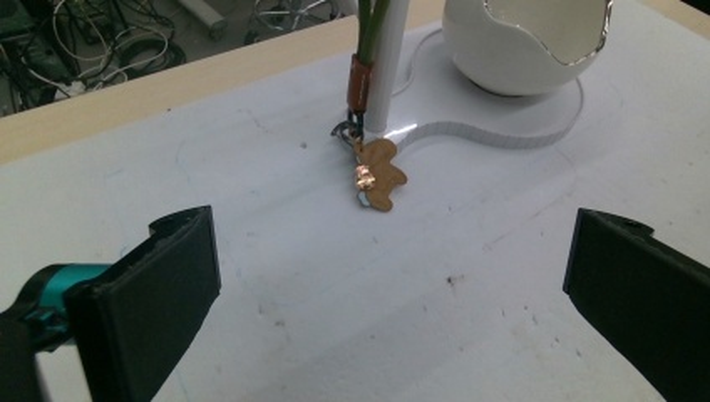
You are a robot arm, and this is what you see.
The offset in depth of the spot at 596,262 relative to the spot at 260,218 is -17.6 cm.
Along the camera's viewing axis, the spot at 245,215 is 26.0 cm out.
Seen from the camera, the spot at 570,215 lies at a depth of 28.2 cm.
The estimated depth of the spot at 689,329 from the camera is 6.3 cm.
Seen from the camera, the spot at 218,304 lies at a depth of 22.4 cm.
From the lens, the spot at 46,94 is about 113.2 cm away.
